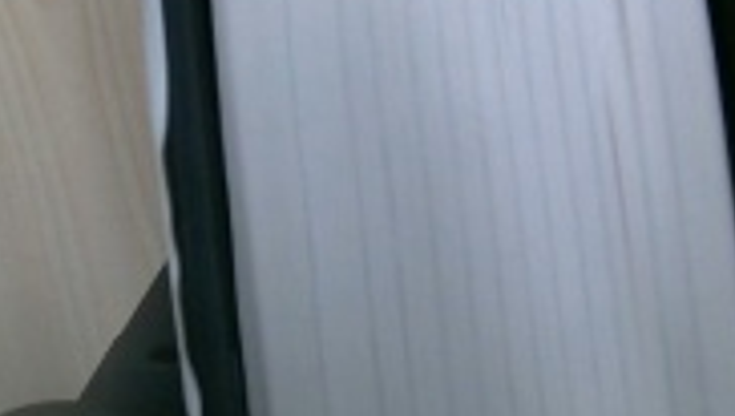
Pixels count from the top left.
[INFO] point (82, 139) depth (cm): 27
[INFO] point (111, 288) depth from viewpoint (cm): 26
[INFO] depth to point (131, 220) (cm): 27
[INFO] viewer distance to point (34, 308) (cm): 26
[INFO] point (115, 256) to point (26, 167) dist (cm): 4
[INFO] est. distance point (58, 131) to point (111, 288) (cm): 5
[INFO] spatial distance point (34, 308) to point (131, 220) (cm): 4
